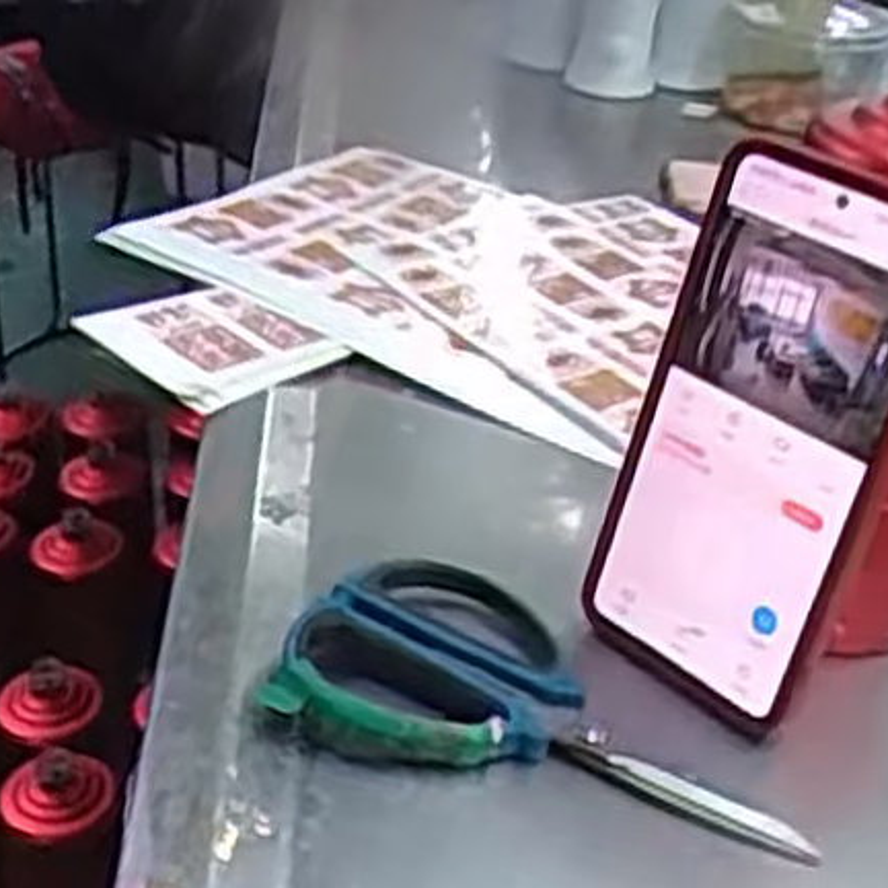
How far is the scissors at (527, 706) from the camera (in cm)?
46.6
